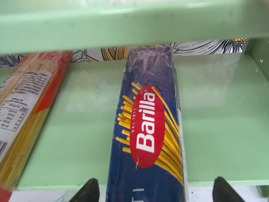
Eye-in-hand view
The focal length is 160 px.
For alignment with the dark blue Barilla box at (148, 132), how should the TCP move across and up or down in its own frame? Move 0.5 cm left and 0.1 cm up to align with the dark blue Barilla box at (148, 132).
Along the gripper's axis, how far is the dark blue Barilla box at (148, 132) ahead of the jaws? The dark blue Barilla box at (148, 132) is 4.8 cm ahead.
